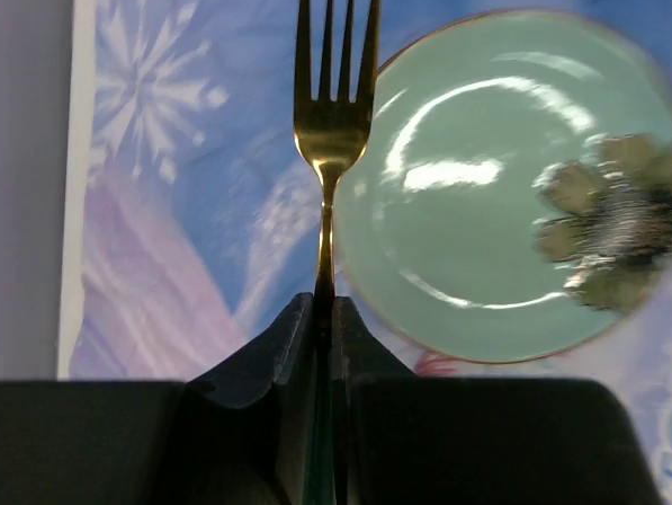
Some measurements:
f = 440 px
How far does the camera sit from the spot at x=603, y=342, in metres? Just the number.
0.260

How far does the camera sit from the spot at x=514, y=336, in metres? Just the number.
0.269

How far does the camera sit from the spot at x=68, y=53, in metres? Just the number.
0.330

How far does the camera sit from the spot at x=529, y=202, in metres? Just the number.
0.258

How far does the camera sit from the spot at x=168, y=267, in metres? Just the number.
0.314

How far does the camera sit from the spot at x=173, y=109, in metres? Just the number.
0.300

